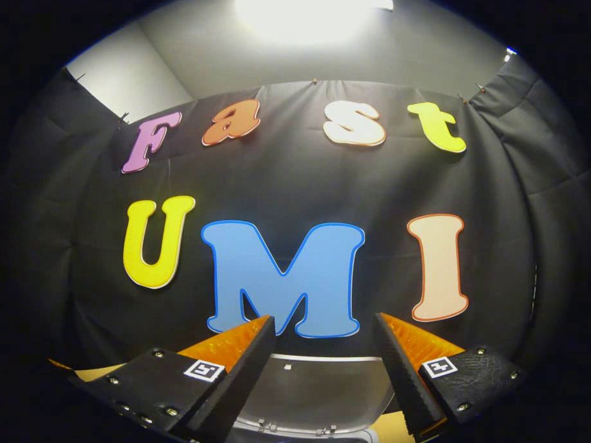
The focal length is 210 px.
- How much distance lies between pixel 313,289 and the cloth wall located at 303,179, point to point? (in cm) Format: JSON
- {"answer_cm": 27}
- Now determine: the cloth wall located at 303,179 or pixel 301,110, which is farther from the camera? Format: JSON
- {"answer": "pixel 301,110"}
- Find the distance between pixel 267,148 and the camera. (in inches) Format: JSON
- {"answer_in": 20}
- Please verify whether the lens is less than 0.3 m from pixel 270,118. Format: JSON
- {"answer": false}
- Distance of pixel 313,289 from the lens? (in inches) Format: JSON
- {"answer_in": 14}
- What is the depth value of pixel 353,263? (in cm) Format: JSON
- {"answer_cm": 38}
